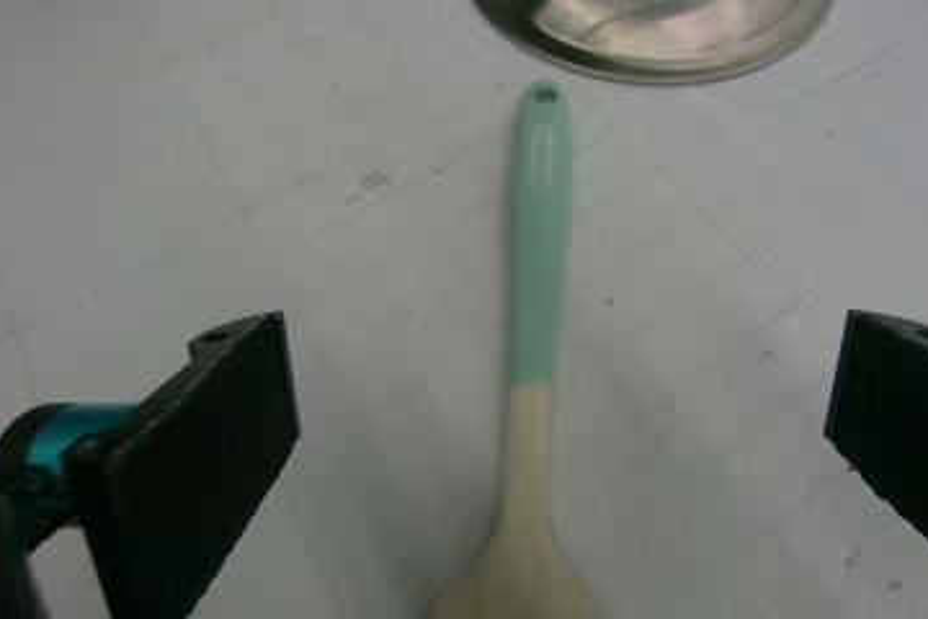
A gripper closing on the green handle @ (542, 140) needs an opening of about 0.016 m.
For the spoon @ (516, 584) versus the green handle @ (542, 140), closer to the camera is the spoon.
